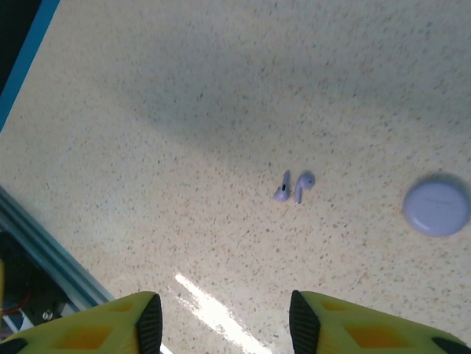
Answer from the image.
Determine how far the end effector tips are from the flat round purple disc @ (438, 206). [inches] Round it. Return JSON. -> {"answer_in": 10}
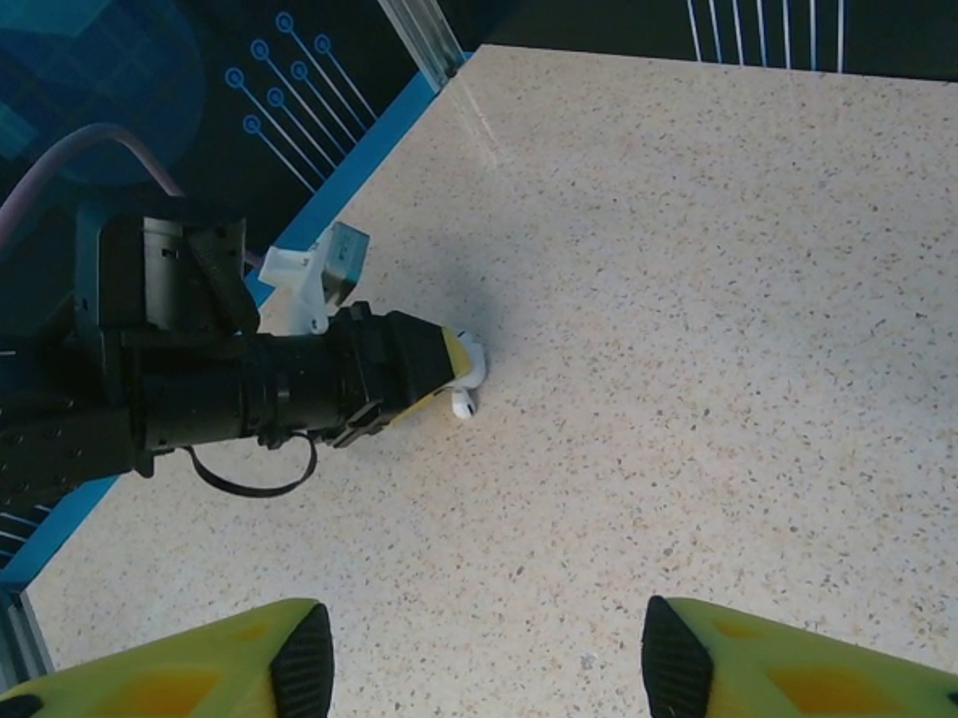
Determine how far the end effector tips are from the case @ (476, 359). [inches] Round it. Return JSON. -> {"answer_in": 13}
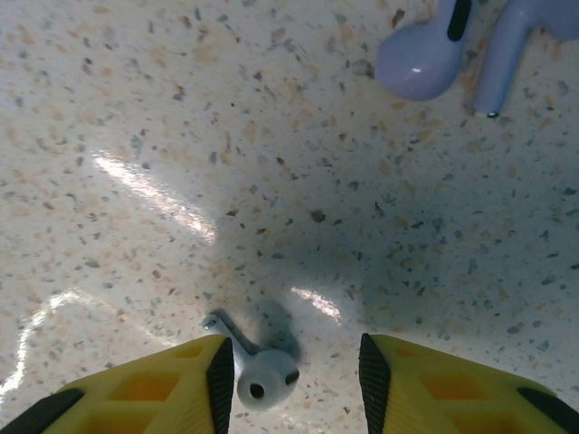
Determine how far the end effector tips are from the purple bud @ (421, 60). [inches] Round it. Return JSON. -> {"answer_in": 3}
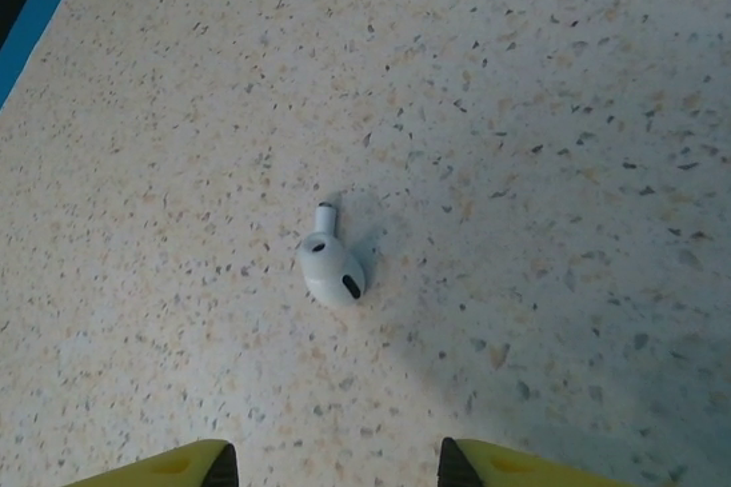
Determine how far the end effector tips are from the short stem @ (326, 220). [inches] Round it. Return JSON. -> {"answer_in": 3}
